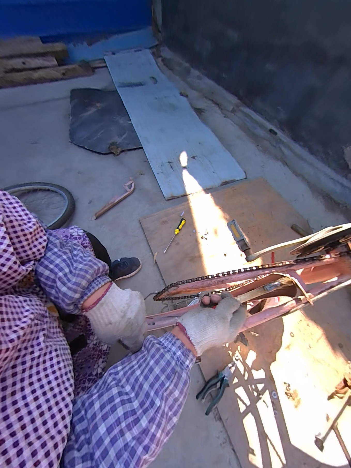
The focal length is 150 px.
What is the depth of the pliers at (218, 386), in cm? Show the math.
Edge pixels: (233, 361), (202, 401)
True span parallel to the image plane ≈ 20.1 cm
Apparent span = √((233 - 202)² + (401 - 361)²) = 51 px
Distance from the camera = focal length · true span / apparent span = 150 · 20.1 / 51 = 59.1 cm
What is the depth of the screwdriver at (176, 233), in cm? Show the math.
Edge pixels: (184, 218), (164, 253)
True span parallel to the image plane ≈ 23.7 cm
Apparent span = √((184 - 164)² + (253 - 218)²) = 40 px
Distance from the camera = focal length · true span / apparent span = 150 · 23.7 / 40 = 88.9 cm
